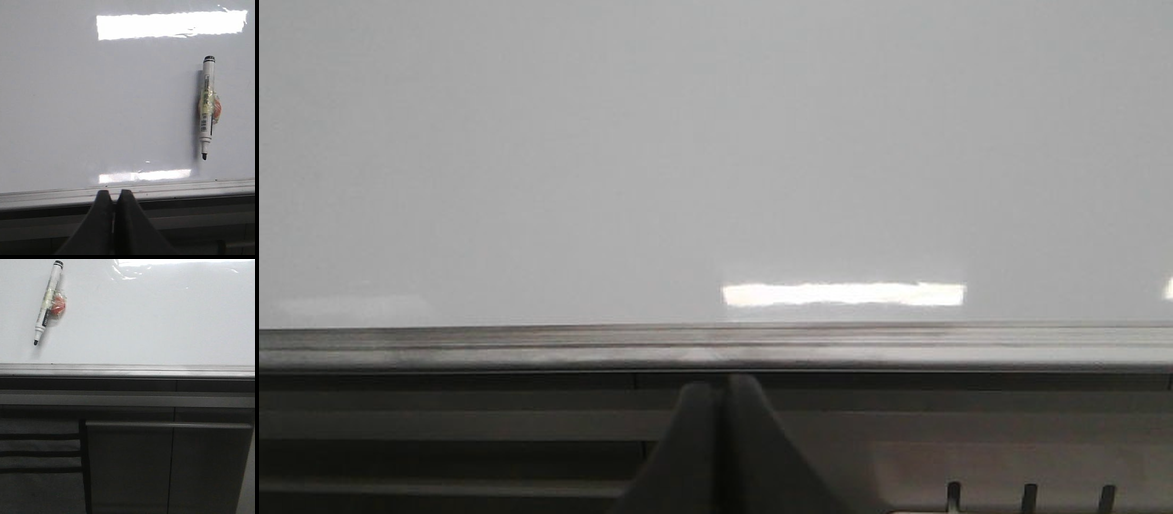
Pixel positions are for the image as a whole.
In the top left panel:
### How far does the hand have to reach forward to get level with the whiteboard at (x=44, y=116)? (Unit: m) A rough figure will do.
0.24

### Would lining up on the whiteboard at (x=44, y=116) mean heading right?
no

